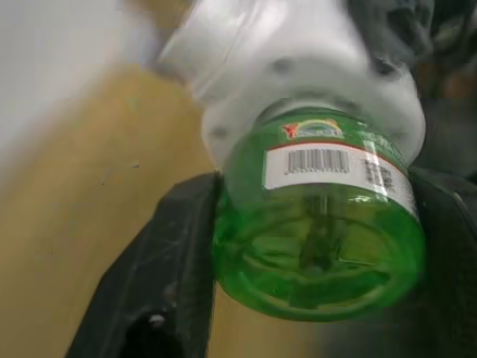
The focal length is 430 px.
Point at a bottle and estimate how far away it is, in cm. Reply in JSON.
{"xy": [315, 227], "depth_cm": 8.0}
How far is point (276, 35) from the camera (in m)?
0.105
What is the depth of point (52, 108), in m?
0.442
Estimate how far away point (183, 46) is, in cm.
10.6
